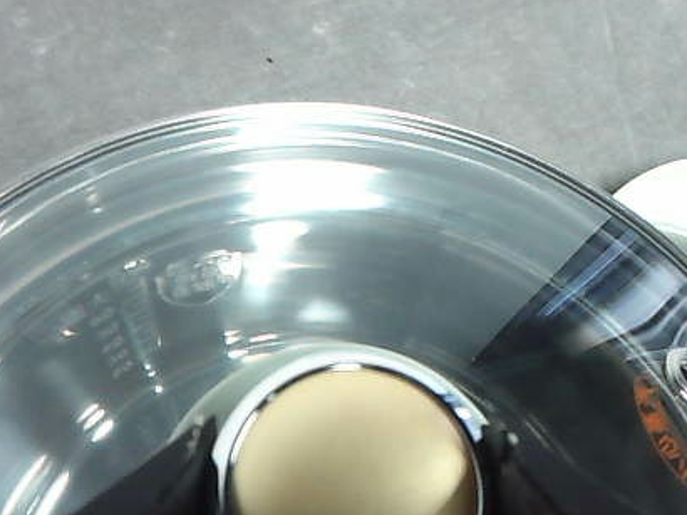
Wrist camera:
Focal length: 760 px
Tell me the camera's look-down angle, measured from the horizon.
57°
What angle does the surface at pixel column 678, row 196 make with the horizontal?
30°
